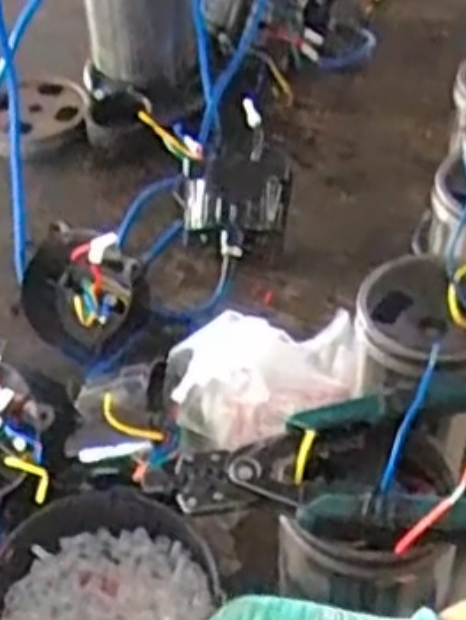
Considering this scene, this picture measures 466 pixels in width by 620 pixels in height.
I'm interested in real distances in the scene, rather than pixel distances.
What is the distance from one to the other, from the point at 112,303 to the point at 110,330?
0.077 ft

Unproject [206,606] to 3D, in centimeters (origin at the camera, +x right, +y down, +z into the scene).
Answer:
(-1.7, 18.6, 61.1)

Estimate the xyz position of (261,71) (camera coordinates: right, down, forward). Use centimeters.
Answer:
(2.9, -25.4, 107.2)

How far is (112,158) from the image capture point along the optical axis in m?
0.97

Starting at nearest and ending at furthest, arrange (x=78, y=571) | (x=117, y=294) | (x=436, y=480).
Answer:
(x=436, y=480), (x=78, y=571), (x=117, y=294)

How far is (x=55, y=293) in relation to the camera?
790mm

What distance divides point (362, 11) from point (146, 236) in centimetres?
44.1

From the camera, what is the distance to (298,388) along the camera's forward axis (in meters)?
0.71

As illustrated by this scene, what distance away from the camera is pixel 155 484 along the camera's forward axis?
634 millimetres

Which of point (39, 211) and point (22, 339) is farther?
point (39, 211)

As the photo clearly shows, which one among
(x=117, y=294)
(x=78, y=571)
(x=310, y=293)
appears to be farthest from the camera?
(x=310, y=293)

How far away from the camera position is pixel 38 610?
62.1 centimetres

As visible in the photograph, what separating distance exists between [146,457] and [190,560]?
0.236 ft

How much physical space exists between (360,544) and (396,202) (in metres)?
0.56

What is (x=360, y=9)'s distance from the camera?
1.16 m

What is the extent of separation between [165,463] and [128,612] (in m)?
0.10

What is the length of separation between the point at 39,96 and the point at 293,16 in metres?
0.28

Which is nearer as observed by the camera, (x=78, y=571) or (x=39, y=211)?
(x=78, y=571)

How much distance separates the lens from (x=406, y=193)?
97.2 cm

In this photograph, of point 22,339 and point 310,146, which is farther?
point 310,146

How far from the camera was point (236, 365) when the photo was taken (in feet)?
2.26

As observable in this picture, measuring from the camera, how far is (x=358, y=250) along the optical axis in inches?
36.88

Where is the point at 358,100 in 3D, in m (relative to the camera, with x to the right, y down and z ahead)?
(0.133, -0.224, 1.080)
